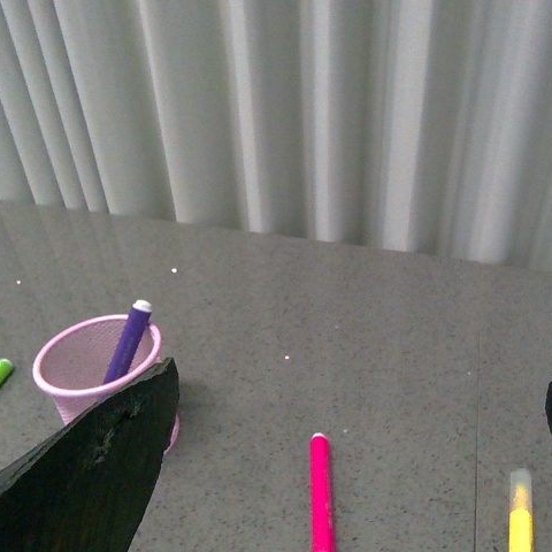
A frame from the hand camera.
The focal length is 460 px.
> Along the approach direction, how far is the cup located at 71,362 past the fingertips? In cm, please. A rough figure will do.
21 cm.
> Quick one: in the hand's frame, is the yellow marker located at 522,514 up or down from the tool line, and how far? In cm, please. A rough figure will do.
Down 23 cm.
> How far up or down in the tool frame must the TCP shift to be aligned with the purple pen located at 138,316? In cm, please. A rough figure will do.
Down 13 cm.
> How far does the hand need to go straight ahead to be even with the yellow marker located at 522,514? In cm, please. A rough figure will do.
12 cm.
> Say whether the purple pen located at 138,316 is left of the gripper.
Yep.
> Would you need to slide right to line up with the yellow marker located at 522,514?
Yep.
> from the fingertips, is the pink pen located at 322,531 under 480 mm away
Yep.
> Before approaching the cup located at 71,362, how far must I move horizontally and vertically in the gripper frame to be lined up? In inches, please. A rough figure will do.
Left 8 in, down 7 in.
